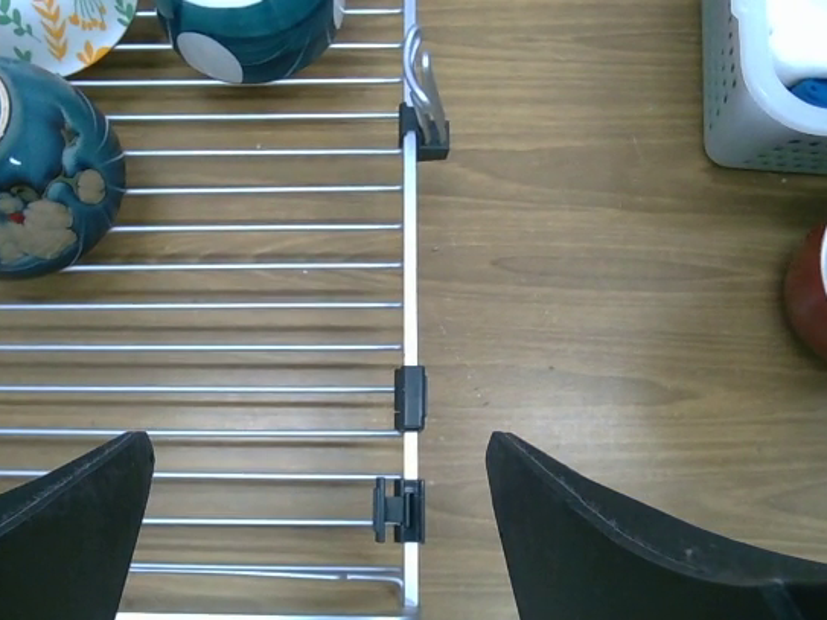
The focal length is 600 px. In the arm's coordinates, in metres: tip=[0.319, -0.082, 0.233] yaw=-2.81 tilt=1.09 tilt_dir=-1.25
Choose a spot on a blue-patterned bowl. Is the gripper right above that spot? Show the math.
Blue-patterned bowl: pixel (6, 171)
Where the gripper would land: (332, 479)
Gap right in the image ≈ -0.157 m
Gap up in the image ≈ 0.145 m
Image right, in the arm's axes = (cos(yaw), sin(yaw)) = (cos(-2.81), sin(-2.81)) = (-0.946, -0.326)
Image up, in the arm's axes = (-sin(yaw), cos(yaw)) = (0.326, -0.946)
Move = gap right × image right + gap up × image up = -0.157 × (-0.946, -0.326) + 0.145 × (0.326, -0.946) = (0.196, -0.086) m
New position = tip + move = (0.319, -0.082) + (0.196, -0.086) = (0.515, -0.168) m
Length of the move = √(0.196² + (-0.086)²) = 0.214 m
Lined up (within 0.02 m)? 0.214 ≥ 0.02, so no
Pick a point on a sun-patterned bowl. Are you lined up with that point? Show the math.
Sun-patterned bowl: pixel (63, 37)
Where the gripper would land: (332, 479)
Gap right in the image ≈ -0.156 m
Gap up in the image ≈ 0.253 m
Image right, in the arm's axes = (cos(yaw), sin(yaw)) = (cos(-2.81), sin(-2.81)) = (-0.946, -0.326)
Image up, in the arm's axes = (-sin(yaw), cos(yaw)) = (0.326, -0.946)
Move = gap right × image right + gap up × image up = -0.156 × (-0.946, -0.326) + 0.253 × (0.326, -0.946) = (0.230, -0.188) m
New position = tip + move = (0.319, -0.082) + (0.230, -0.188) = (0.549, -0.270) m
Length of the move = √(0.230² + (-0.188)²) = 0.297 m
Lined up (within 0.02 m)? 0.297 ≥ 0.02, so no
